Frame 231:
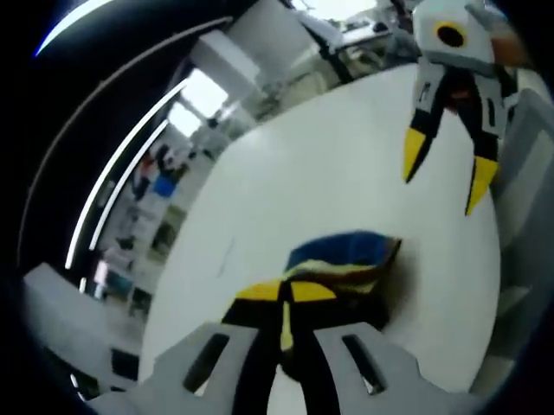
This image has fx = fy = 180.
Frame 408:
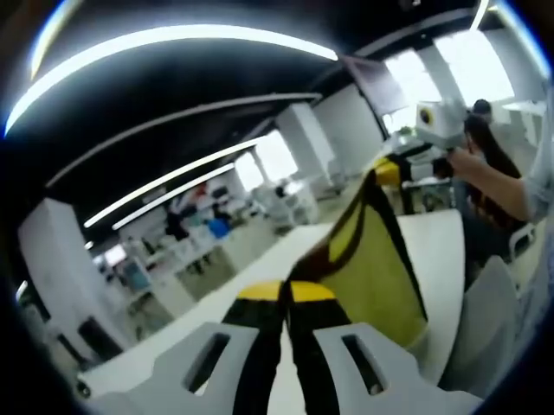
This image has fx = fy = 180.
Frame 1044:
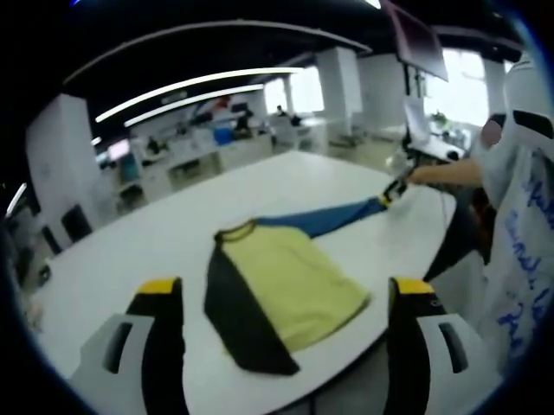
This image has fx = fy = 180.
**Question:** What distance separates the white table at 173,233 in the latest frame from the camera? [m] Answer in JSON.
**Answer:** {"answer_m": 0.63}

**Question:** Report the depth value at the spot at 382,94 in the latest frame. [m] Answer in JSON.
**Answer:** {"answer_m": 3.74}

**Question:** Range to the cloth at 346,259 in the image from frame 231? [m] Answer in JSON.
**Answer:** {"answer_m": 0.23}

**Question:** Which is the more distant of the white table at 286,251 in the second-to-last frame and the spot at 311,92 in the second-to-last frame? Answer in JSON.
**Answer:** {"answer": "spot at 311,92 in the second-to-last frame"}

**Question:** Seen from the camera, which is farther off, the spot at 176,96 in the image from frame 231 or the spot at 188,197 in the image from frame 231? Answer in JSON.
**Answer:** {"answer": "spot at 176,96 in the image from frame 231"}

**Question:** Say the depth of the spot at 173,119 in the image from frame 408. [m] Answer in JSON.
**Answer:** {"answer_m": 2.29}

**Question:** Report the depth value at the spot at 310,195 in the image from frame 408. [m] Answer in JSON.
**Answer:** {"answer_m": 3.43}

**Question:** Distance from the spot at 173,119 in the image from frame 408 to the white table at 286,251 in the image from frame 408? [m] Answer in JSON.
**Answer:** {"answer_m": 2.62}

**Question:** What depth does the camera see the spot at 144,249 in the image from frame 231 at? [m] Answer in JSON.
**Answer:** {"answer_m": 1.70}

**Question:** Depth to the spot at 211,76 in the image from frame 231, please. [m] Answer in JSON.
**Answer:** {"answer_m": 3.49}

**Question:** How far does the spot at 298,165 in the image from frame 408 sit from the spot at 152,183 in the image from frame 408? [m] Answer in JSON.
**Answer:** {"answer_m": 4.08}

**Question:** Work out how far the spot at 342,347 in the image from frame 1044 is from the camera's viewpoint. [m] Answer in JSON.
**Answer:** {"answer_m": 0.23}

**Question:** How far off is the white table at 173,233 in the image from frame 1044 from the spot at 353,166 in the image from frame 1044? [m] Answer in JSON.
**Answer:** {"answer_m": 0.93}

